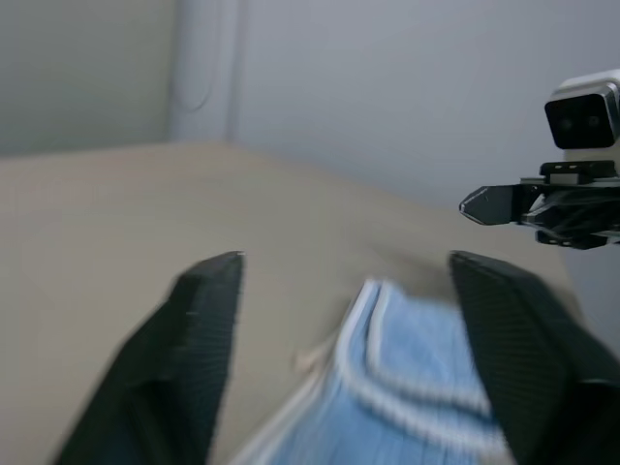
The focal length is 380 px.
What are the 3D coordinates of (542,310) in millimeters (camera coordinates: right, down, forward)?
(41, 14, 67)

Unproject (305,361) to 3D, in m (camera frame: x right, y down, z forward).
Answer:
(-0.003, 0.089, 0.265)

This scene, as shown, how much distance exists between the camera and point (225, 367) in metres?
0.082

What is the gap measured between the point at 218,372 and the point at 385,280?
329mm

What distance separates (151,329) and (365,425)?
18.3cm

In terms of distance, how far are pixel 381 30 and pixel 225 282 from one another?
851 millimetres

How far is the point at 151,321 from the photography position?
70 millimetres

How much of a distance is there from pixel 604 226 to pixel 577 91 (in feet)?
0.303

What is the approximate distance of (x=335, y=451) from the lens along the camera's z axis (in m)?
0.196

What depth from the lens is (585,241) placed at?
0.850 ft

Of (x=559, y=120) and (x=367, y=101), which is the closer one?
(x=559, y=120)

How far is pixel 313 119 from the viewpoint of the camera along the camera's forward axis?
2.977 ft

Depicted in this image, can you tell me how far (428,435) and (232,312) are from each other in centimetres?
18.0

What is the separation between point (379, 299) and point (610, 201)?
18.3 cm

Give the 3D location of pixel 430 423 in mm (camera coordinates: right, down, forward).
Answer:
(71, 112, 222)

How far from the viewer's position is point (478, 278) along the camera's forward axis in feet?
0.285

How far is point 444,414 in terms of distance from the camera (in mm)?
232

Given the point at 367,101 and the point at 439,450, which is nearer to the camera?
the point at 439,450

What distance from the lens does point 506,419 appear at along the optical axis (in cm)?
7.3

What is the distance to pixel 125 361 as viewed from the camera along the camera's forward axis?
0.064 meters

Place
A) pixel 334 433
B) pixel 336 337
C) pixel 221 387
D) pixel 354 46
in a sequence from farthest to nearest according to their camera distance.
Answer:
pixel 354 46, pixel 336 337, pixel 334 433, pixel 221 387

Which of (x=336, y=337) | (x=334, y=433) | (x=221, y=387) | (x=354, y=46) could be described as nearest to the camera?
(x=221, y=387)
